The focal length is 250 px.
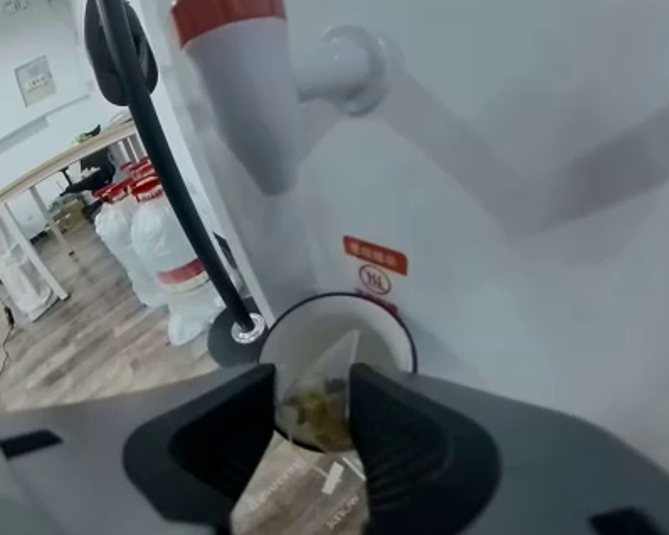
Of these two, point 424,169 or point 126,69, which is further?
point 126,69

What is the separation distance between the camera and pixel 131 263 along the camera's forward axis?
79.1 centimetres

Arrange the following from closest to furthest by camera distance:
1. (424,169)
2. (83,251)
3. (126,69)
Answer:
(424,169)
(126,69)
(83,251)

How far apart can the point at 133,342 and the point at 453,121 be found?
3.841 feet

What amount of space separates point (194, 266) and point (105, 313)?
72.3 centimetres

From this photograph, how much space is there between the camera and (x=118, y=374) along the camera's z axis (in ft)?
2.327

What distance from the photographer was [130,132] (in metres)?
1.104

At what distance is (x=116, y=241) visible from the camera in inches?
29.16

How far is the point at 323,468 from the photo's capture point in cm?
47.6

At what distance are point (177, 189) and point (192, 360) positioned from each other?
0.572 m

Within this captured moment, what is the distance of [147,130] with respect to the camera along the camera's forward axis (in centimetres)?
37.7

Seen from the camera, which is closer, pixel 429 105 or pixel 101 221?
pixel 429 105

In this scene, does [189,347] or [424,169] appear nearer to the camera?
[424,169]

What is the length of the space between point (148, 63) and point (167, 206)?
0.428 metres

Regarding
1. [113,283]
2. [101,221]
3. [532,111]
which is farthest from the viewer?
[113,283]

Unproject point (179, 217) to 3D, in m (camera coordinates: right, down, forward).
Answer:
(-0.353, -0.107, 0.503)

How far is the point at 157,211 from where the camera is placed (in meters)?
0.651

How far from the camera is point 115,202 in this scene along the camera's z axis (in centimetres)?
71.6

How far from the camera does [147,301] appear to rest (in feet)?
3.019

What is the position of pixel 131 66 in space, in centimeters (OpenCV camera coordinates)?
(-38.8, -38.1, 30.6)

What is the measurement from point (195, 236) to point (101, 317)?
951 millimetres

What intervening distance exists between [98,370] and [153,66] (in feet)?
3.466

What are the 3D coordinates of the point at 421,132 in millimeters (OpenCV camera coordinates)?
(28, -42, 72)
